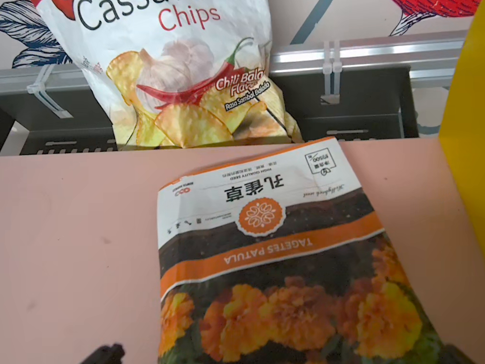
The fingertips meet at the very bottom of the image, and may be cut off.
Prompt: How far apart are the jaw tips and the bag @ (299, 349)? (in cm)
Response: It measures 2.8 centimetres.

